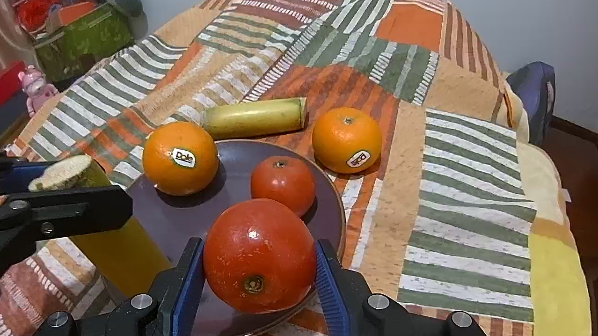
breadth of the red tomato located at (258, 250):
4.2 cm
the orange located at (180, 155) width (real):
6.4 cm
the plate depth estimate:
23.8 cm
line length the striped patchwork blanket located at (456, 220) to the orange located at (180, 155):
22.5 cm
